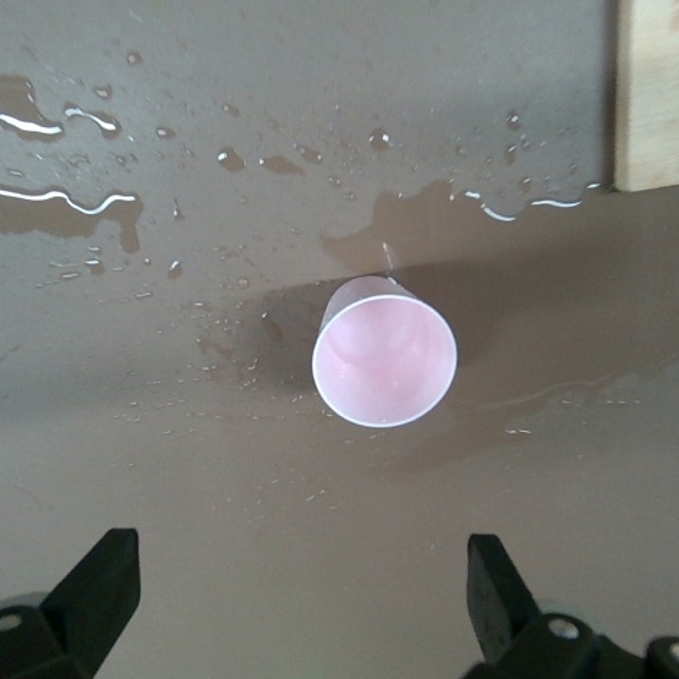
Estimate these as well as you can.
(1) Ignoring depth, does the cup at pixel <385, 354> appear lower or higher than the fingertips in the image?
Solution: The cup at pixel <385, 354> is higher in the image.
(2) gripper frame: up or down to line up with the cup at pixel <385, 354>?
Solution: It's up.
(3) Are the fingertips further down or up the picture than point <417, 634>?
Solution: In the picture, the fingertips appear further up.
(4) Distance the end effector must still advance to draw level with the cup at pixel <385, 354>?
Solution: Something like 223 mm.
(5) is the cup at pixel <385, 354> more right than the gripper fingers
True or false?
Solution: true
